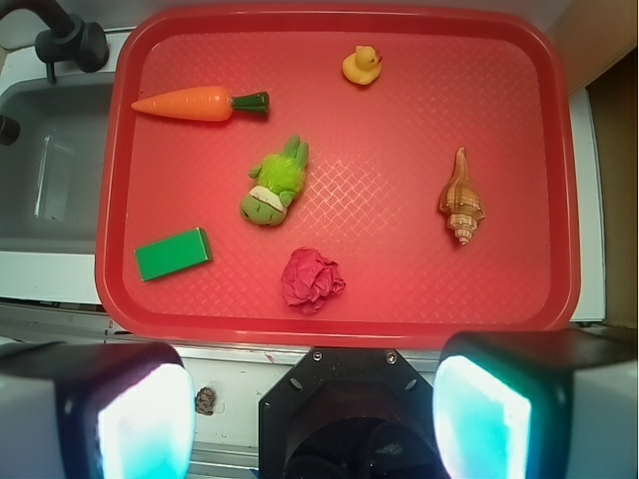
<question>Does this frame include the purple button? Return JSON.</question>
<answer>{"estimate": false}</answer>
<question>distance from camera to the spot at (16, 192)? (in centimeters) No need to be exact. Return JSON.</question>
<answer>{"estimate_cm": 31}</answer>
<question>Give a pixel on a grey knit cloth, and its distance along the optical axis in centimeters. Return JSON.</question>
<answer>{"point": null, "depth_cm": null}</answer>
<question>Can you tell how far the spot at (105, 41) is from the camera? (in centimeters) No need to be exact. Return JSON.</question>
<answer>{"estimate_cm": 31}</answer>
